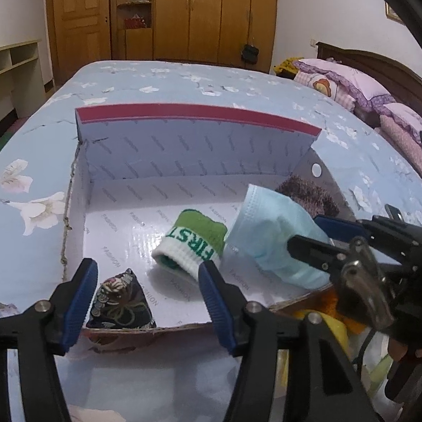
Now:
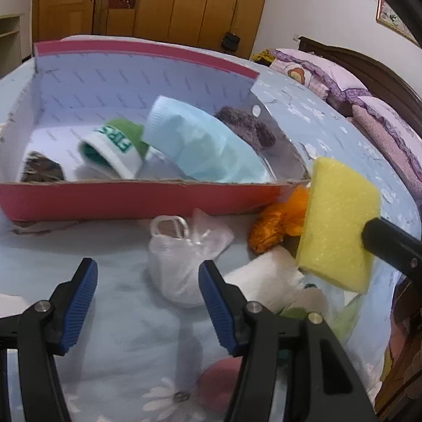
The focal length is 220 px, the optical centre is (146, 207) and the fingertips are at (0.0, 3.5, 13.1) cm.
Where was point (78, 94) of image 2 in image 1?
[131, 163]
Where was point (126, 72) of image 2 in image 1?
[186, 138]
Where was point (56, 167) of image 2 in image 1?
[137, 292]
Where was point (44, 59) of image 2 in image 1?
[90, 127]
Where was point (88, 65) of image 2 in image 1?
[143, 132]
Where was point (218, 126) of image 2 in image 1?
[302, 217]
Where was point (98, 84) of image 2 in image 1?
[154, 151]
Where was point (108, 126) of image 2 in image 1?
[186, 230]
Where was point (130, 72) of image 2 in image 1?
[192, 138]
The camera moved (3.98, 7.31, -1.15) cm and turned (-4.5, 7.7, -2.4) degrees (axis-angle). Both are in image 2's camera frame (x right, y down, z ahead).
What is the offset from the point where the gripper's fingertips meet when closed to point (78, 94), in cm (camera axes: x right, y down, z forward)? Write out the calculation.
Match in image 1: (131, 163)
Lens distortion: too large to triangulate
Depth by eye ≈ 23.2 cm
Right of the camera ≈ -8.2 cm
Down from the camera ≈ -13.7 cm
From the fingertips = (right, down, depth) − fingertips = (-8.2, -13.7, 23.2) − (0.0, 3.5, 13.1) = (-8.2, -17.2, 10.1) cm
Between the fingers? no
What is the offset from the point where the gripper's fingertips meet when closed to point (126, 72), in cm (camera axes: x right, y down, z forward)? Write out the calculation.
Match in image 1: (186, 138)
Lens distortion: too large to triangulate
Depth by eye ≈ 21.9 cm
Right of the camera ≈ -2.3 cm
Down from the camera ≈ -15.5 cm
From the fingertips = (right, down, depth) − fingertips = (-2.3, -15.5, 21.9) − (0.0, 3.5, 13.1) = (-2.3, -19.0, 8.8) cm
Between the fingers? no
